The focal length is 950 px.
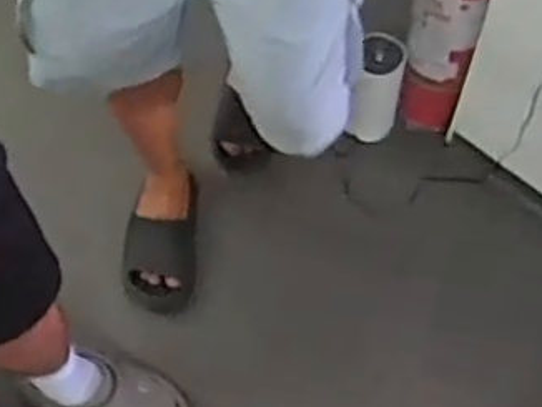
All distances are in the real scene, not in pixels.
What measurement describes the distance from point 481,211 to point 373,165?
0.200 m

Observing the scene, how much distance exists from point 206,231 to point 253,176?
4.91 inches

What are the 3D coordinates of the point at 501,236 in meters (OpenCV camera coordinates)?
(0.392, 0.057, 1.646)

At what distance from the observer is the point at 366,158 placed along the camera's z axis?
5.508 ft

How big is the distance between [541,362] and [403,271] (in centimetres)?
27.3

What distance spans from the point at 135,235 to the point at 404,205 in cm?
47.0

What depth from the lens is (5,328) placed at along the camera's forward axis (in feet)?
2.943

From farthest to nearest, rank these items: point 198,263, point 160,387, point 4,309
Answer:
1. point 198,263
2. point 160,387
3. point 4,309

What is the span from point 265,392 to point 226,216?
0.305m

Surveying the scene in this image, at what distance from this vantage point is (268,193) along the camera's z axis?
1647 millimetres

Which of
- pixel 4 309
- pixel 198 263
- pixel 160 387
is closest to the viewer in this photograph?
pixel 4 309

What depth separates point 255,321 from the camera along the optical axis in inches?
63.61

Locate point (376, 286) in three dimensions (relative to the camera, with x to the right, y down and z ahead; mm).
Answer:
(182, 144, 1651)

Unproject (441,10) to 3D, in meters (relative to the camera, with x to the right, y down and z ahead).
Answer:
(0.261, -0.296, 1.488)

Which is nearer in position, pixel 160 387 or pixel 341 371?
pixel 160 387

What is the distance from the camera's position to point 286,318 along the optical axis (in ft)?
5.339

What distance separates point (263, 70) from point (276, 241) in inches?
23.83

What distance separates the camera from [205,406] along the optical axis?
1.544 metres

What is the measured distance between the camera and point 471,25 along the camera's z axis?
4.880 ft

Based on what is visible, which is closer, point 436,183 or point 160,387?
point 160,387

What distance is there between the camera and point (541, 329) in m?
1.615

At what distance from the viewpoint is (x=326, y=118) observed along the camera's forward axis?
1147 millimetres
